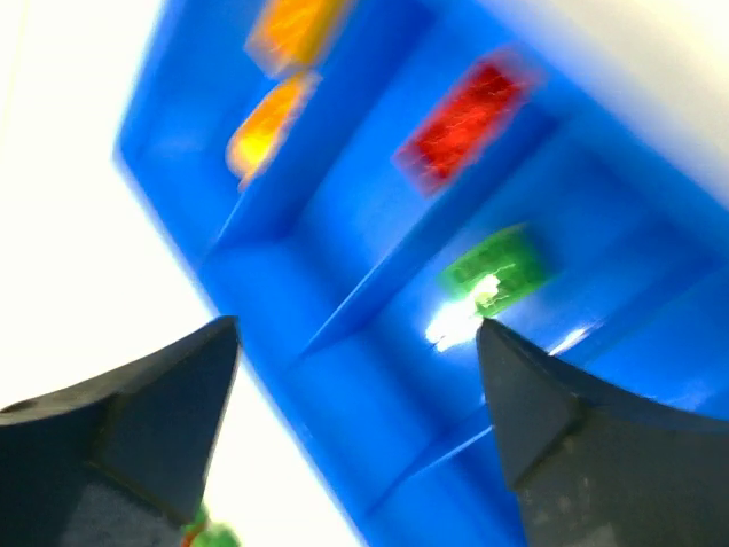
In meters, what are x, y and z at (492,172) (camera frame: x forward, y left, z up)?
(0.190, -0.055, 0.043)

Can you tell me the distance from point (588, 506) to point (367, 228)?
212mm

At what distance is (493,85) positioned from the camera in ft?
0.635

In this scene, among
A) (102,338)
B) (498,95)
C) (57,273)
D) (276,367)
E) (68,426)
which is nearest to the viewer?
(68,426)

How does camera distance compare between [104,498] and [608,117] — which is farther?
[608,117]

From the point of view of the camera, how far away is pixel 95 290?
50.6 centimetres

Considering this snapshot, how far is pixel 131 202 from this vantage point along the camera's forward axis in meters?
0.435

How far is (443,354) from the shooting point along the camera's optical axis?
254 mm

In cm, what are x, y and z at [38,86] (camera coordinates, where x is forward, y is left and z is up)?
(51.5, 37.2, 21.3)

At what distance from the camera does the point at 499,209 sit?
221 millimetres

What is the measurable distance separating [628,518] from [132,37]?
0.476m

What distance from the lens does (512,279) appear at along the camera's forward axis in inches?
8.01

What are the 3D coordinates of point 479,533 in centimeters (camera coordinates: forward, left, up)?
(23.2, -6.0, -13.6)

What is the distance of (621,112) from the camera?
119mm

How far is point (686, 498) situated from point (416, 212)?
0.676ft

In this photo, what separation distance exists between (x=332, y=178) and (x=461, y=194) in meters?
0.111

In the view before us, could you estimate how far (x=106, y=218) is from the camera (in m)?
0.469

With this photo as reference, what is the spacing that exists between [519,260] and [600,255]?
36mm

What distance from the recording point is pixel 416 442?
0.246 m

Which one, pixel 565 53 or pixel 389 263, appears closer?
pixel 565 53

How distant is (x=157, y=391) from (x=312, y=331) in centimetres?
16.2

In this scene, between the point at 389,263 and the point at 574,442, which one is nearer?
the point at 574,442

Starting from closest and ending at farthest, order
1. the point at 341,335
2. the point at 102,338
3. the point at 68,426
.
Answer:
the point at 68,426 < the point at 341,335 < the point at 102,338
